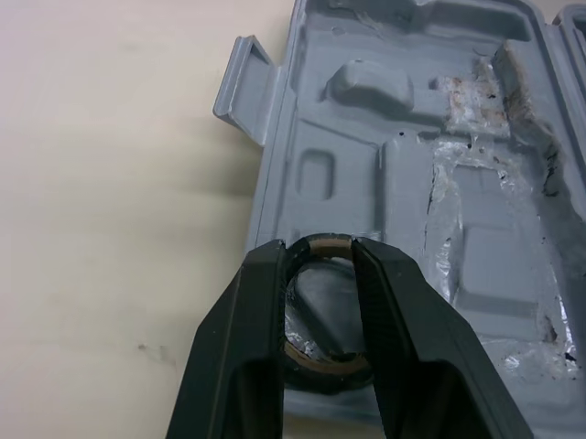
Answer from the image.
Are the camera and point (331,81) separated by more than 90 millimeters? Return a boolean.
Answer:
true
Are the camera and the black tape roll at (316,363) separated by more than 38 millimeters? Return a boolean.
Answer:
true
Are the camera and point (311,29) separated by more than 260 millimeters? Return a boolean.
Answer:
false
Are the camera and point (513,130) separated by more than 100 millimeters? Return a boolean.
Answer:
true
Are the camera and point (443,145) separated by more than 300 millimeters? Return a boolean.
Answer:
false
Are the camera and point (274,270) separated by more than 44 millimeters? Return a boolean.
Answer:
true
